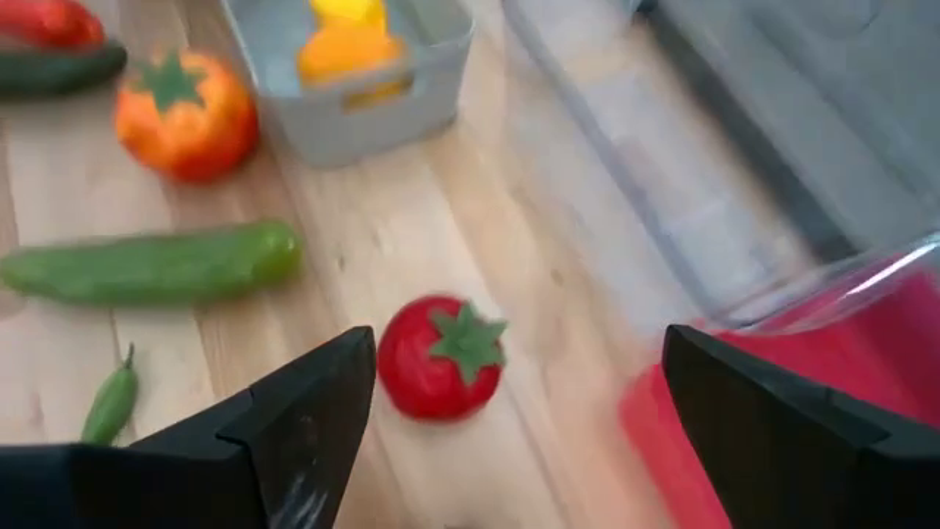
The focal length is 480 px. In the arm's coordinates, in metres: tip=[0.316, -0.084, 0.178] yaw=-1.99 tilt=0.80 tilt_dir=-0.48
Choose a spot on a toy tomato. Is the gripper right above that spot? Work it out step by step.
Toy tomato: pixel (184, 112)
Where the gripper would land: (473, 432)
Gap right in the image: about -0.176 m
Gap up in the image: about 0.171 m
Image right, in the arm's axes = (cos(yaw), sin(yaw)) = (cos(-1.99), sin(-1.99)) = (-0.407, -0.913)
Image up, in the arm's axes = (-sin(yaw), cos(yaw)) = (0.913, -0.407)
Move = gap right * image right + gap up * image up = -0.176 * (-0.407, -0.913) + 0.171 * (0.913, -0.407) = (0.228, 0.091) m
Goal = tip + move = (0.316, -0.084) + (0.228, 0.091) = (0.544, 0.007) m
Distance to move = sqrt(0.228^2 + 0.091^2) = 0.245 m
Lined up (within 0.02 m)? 0.245 >= 0.02, so no
